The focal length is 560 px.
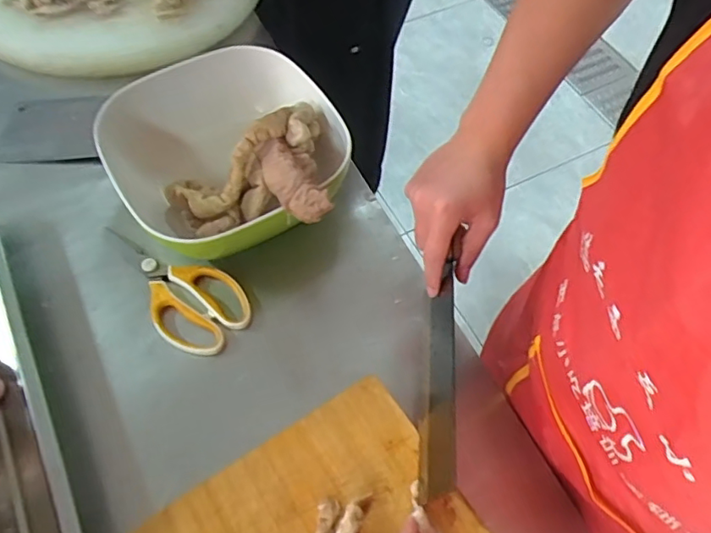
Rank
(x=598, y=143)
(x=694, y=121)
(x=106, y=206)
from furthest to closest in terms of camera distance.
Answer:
(x=598, y=143), (x=106, y=206), (x=694, y=121)

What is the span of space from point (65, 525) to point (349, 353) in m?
0.296

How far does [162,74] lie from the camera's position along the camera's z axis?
656 millimetres

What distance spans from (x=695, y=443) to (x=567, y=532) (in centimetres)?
34.5

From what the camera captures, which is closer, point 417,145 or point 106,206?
point 106,206

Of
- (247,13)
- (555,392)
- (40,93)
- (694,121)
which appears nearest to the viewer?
(694,121)

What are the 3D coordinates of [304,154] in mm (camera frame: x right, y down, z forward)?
(-56, -122, 612)

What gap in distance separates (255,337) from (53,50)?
51.4 centimetres

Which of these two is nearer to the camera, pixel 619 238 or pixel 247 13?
pixel 619 238

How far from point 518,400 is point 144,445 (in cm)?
36.7

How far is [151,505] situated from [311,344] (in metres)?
0.215

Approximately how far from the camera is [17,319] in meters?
0.548

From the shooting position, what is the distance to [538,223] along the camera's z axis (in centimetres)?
167.5

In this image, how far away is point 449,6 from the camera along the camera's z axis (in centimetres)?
207.8

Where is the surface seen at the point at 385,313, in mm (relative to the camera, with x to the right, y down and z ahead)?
(33, 51, 617)

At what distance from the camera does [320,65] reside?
1.098m

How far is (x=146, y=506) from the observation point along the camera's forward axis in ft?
1.754

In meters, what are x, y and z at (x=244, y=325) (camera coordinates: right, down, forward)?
(-0.118, 0.062, 0.598)

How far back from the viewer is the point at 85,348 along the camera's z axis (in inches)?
23.50

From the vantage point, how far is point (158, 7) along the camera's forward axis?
0.777 metres

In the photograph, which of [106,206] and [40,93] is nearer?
[106,206]

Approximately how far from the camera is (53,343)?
0.595 m

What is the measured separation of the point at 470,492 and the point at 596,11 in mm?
441
